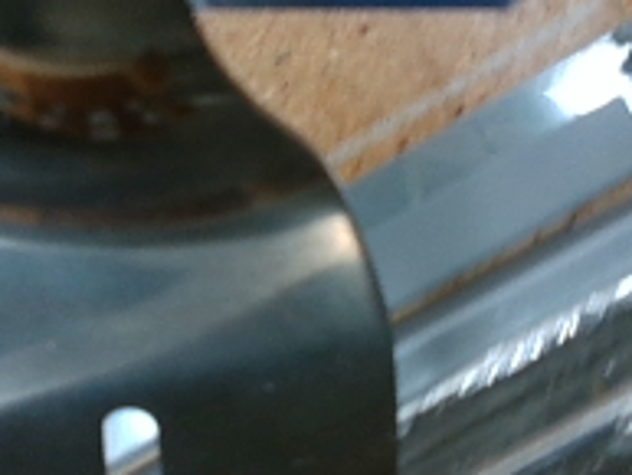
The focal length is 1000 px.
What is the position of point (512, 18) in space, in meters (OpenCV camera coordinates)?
(0.046, -0.051, 0.237)

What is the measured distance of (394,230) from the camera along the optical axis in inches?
6.76

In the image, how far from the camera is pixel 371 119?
0.24 m

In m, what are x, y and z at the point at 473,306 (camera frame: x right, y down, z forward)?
(0.025, 0.011, 0.162)

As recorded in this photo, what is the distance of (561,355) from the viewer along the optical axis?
158mm

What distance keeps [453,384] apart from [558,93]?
2.13 inches

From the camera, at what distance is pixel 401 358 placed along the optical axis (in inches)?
6.33

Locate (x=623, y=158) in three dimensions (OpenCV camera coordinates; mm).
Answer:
(51, -13, 170)

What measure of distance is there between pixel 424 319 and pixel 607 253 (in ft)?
0.10

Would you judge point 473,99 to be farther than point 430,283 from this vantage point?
Yes

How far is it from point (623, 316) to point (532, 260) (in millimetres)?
17

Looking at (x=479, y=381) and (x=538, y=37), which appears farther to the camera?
(x=538, y=37)

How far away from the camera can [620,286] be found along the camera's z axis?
0.16 metres

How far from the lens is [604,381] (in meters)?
0.17

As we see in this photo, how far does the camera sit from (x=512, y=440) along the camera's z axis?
0.553ft

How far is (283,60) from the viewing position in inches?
9.29

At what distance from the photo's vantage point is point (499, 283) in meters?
0.16

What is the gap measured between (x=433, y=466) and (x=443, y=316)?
0.03m

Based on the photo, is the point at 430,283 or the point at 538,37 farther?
the point at 538,37

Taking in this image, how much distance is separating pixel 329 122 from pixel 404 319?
0.08 m

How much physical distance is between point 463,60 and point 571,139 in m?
0.07
